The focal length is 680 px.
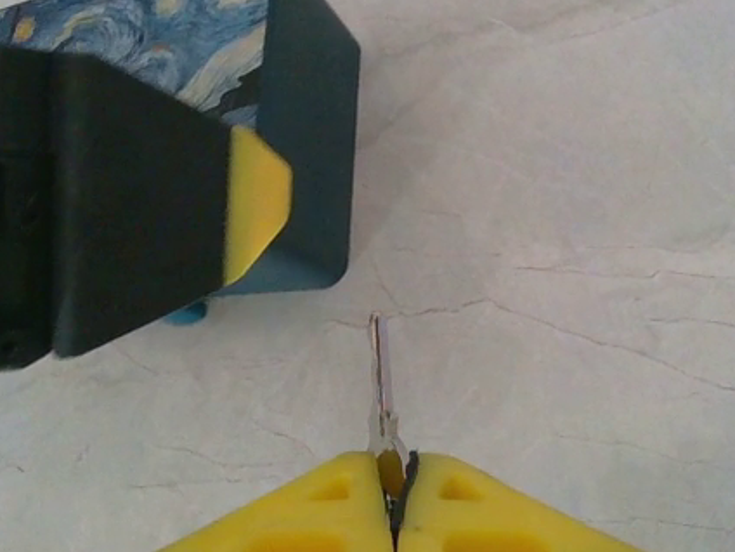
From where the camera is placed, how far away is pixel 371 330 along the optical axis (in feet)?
0.90

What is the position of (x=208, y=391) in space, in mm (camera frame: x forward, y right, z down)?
(303, -69, 50)

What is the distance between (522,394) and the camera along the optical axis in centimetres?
24.5

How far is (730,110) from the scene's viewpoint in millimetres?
238

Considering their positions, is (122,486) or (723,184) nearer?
(723,184)

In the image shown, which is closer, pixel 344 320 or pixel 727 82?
pixel 727 82

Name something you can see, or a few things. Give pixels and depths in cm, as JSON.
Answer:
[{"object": "thin silver key", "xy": [383, 382], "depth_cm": 26.6}, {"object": "tin", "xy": [186, 13], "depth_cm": 26.0}]

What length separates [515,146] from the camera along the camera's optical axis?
270mm

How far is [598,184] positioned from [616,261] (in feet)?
0.10

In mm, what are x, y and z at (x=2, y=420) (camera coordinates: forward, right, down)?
(353, -185, 73)

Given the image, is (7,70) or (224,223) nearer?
(7,70)

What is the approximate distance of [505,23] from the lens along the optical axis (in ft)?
0.94

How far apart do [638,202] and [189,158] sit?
0.558 feet

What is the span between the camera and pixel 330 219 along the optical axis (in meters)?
0.27

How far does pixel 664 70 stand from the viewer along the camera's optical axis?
0.826 ft

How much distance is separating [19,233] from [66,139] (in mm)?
20

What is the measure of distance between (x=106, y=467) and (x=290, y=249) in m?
0.15

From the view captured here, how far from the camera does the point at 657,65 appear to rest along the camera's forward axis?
253mm
